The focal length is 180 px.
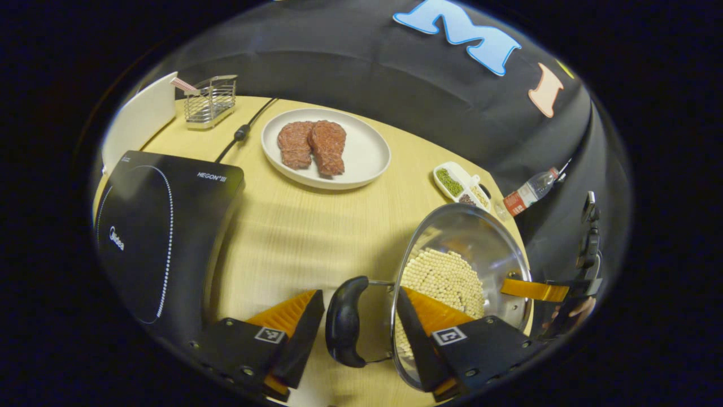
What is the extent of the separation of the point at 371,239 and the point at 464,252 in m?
0.15

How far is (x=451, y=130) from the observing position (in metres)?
0.45

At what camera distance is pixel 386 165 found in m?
0.26

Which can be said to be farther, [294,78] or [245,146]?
[294,78]

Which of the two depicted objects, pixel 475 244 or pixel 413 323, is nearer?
pixel 413 323

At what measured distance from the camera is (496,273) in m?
0.21

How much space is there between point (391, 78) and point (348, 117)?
17.4cm

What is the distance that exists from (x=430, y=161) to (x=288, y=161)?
32.8cm

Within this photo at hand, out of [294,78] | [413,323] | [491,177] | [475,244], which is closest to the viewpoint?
[413,323]

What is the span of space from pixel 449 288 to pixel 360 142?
305 mm

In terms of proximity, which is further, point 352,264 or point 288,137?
point 288,137

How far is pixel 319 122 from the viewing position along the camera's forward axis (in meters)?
0.26

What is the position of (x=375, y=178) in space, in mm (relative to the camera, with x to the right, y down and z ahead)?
(20, -44, 240)

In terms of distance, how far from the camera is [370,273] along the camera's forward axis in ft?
0.62

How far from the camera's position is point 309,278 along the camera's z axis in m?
0.16

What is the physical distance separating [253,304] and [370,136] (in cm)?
34.3

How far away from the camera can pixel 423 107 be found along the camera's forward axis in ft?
1.27

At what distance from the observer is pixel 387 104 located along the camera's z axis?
0.39m

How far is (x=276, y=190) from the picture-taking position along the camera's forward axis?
0.20 meters

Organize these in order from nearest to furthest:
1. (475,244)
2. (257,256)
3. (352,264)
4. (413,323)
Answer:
1. (413,323)
2. (257,256)
3. (352,264)
4. (475,244)

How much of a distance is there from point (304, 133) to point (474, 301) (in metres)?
0.40

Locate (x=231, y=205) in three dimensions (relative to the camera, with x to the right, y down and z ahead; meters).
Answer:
(-0.112, -0.002, 0.127)

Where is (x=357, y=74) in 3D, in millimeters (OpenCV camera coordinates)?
(-8, -349, 310)
